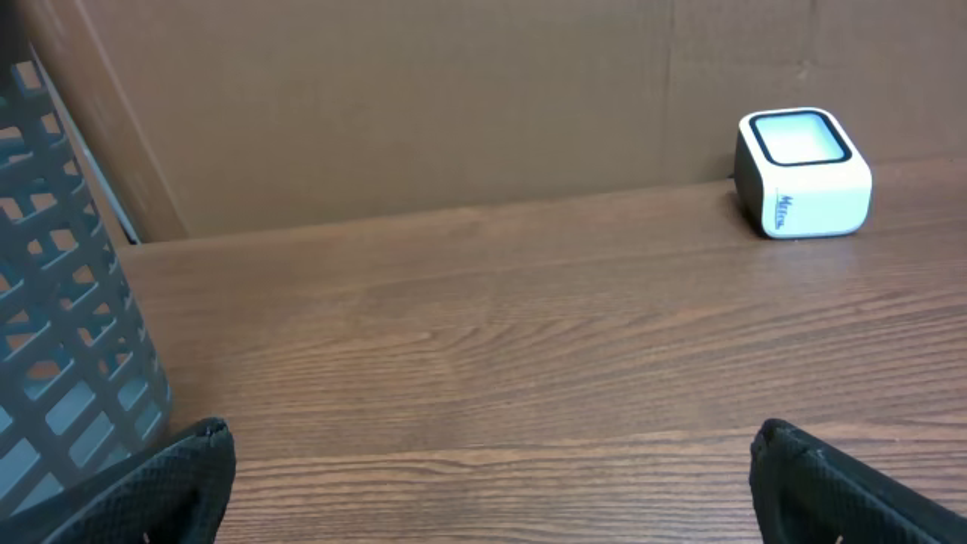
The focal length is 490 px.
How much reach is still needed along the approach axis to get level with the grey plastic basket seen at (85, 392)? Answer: 11.5 cm.
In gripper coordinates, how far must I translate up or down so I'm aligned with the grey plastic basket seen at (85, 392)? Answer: Down by 8.3 cm.
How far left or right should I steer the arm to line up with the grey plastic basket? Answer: Left by 19.5 cm.
